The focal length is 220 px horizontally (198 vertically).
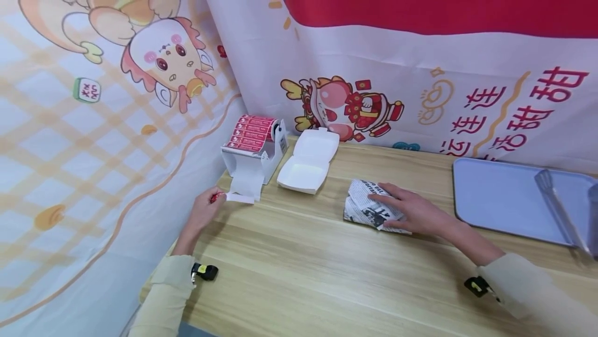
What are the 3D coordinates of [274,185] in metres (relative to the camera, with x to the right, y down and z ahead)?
(-0.086, 0.057, 0.650)

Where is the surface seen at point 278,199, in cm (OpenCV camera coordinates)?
(-6.9, 9.7, 62.1)

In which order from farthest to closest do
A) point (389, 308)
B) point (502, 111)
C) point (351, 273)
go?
1. point (502, 111)
2. point (351, 273)
3. point (389, 308)

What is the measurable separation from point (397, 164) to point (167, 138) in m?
0.61

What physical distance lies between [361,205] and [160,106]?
50.8 centimetres

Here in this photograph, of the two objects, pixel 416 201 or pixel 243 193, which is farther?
pixel 243 193

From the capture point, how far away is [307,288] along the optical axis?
1.519ft

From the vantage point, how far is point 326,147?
0.67m

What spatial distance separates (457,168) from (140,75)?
0.77m

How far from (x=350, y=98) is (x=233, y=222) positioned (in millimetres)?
481

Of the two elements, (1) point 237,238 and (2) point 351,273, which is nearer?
(2) point 351,273

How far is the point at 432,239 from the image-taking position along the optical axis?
50.0cm

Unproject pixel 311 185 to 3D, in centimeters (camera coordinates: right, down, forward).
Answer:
(2.0, 5.1, 58.2)

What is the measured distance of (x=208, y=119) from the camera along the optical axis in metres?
0.62

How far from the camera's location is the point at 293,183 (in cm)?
59.8

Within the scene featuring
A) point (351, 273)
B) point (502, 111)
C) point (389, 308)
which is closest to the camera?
point (389, 308)

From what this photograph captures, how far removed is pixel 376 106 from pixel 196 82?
468 millimetres

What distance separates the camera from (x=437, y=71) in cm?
48.2

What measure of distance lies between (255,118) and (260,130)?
52 millimetres

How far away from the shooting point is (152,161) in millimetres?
509

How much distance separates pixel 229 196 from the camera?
22.46 inches

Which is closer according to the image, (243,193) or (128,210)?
(128,210)

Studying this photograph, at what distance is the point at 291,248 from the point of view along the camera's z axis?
1.738 ft
